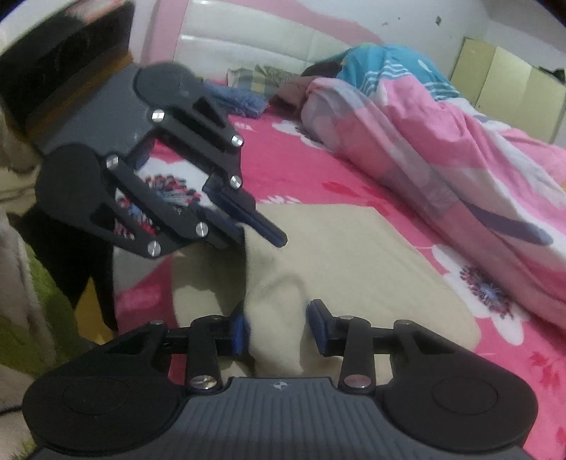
> Camera-wise, the surface at (291, 28) or the bed sheet at (310, 169), which is closer?
the bed sheet at (310, 169)
> How much distance separates the camera from the garment at (357, 254) (millimetres)?
approximately 238 mm
> How much farther into the scene does the surface at (406, 245) lie than the surface at (391, 298) (millimetres)?
approximately 80 mm
